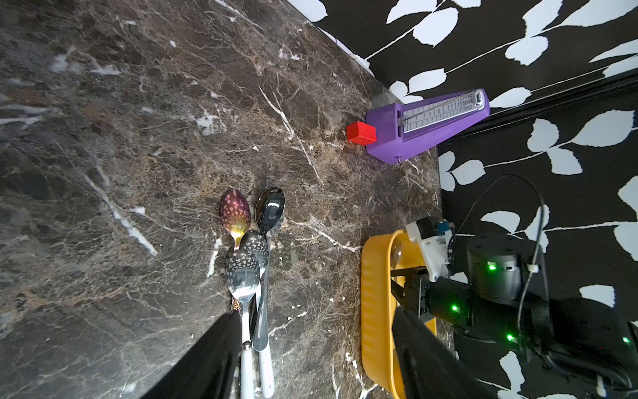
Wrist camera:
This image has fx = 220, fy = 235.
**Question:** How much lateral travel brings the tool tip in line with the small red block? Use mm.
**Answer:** Right 92 millimeters

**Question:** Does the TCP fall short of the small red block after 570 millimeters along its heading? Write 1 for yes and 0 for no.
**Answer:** 0

